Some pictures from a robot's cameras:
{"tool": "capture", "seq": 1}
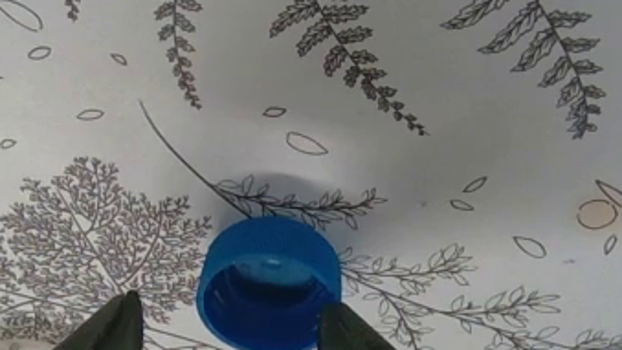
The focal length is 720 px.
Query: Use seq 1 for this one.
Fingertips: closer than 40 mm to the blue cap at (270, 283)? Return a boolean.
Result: true
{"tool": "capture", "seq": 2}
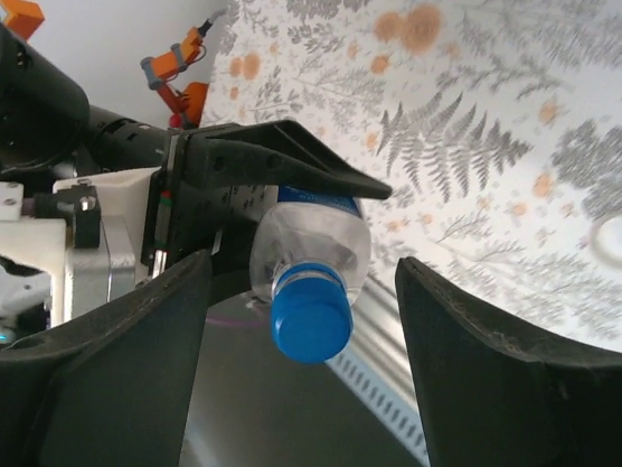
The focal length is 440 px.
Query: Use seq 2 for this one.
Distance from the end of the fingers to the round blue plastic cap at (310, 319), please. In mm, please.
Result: 23 mm
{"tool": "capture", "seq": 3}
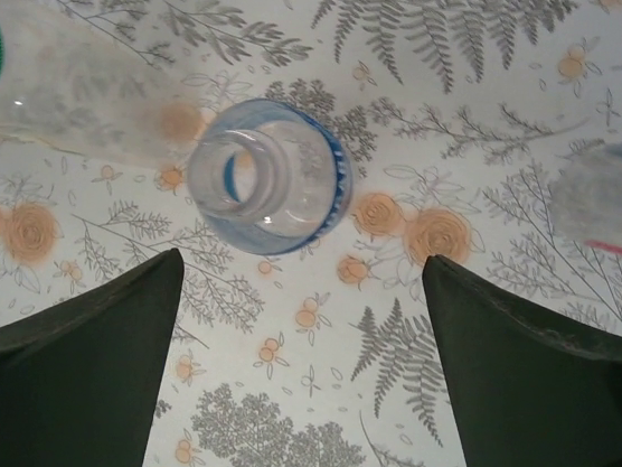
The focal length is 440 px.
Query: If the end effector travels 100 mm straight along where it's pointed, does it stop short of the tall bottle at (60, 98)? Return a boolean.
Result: false
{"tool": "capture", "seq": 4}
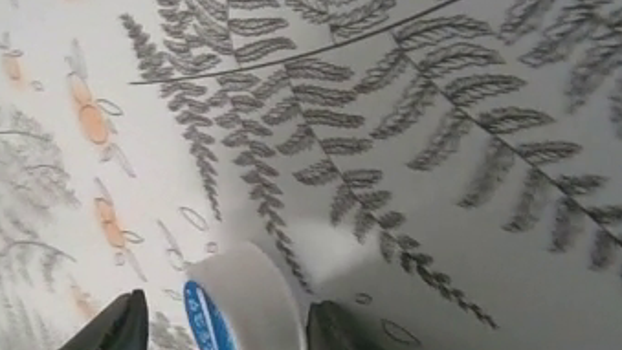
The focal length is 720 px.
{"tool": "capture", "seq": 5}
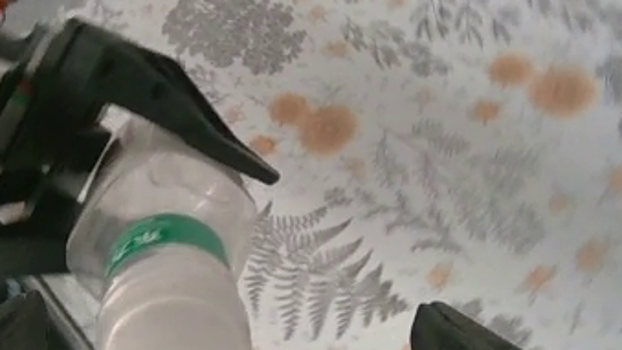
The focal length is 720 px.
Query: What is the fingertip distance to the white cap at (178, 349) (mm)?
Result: 37 mm
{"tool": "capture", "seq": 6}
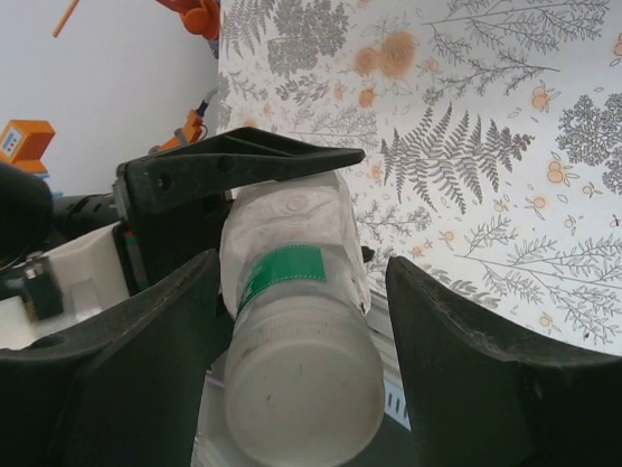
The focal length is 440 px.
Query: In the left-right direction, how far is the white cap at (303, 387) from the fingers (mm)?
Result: right: 1 mm
